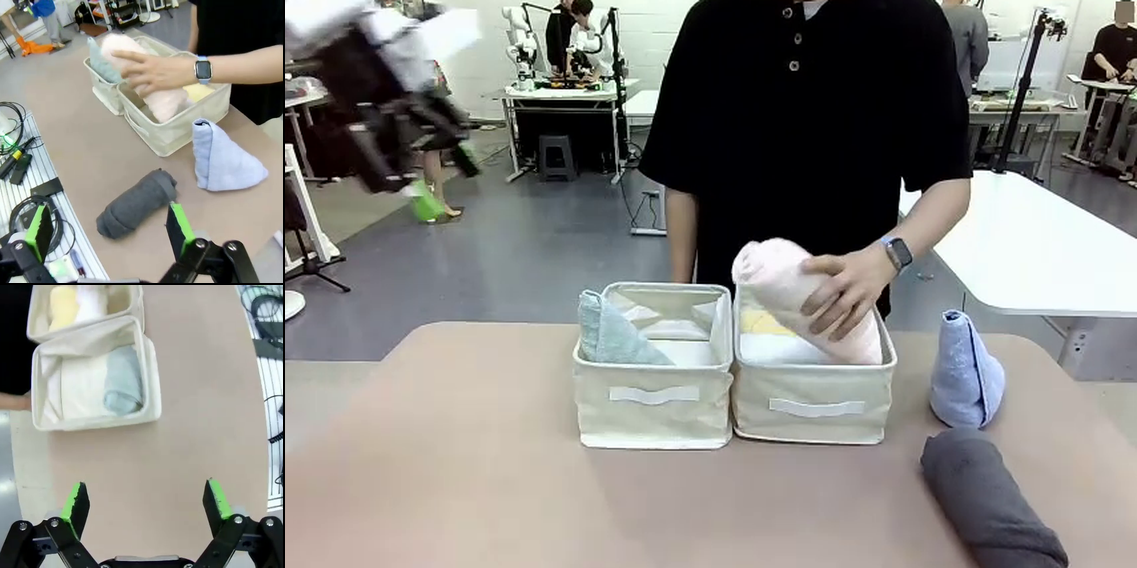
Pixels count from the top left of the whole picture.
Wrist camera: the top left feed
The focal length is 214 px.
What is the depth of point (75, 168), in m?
0.65
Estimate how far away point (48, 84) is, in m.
0.97
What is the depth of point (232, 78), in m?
0.40
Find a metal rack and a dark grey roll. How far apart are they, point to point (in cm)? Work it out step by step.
Metal rack: at (44, 163), depth ≈ 88.5 cm
Dark grey roll: at (138, 203), depth ≈ 45.8 cm
Gap across the image ≈ 35.3 cm
Depth gap = 88.5 - 45.8 = 42.7 cm
Straight-line distance = √(gap across the image² + depth gap²) = √(35.3² + 42.7²) = 55.4 cm
